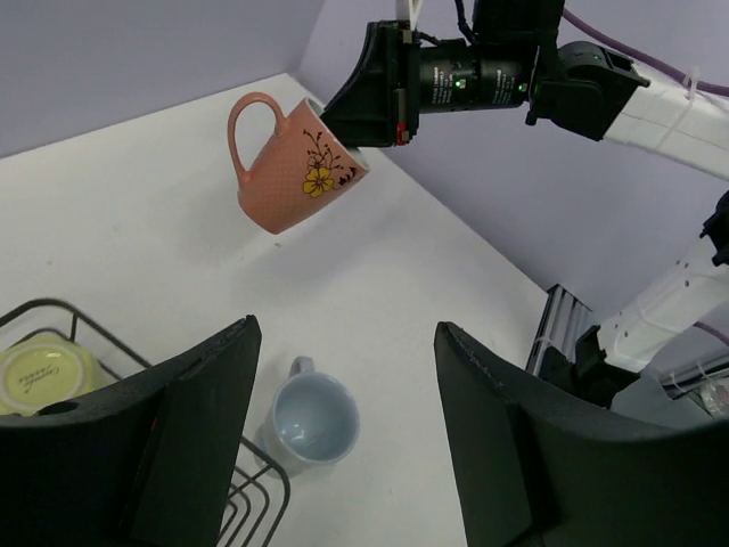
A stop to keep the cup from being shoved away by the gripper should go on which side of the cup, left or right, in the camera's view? left
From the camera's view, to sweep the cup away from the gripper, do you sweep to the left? yes
